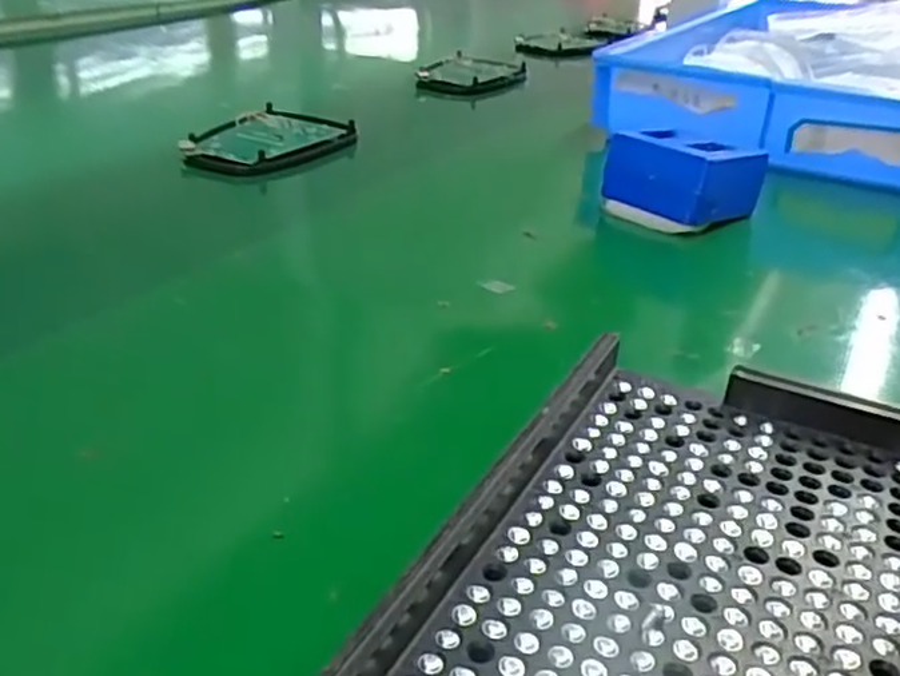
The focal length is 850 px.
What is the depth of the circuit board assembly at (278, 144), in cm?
44.5
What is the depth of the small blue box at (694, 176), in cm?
37.6
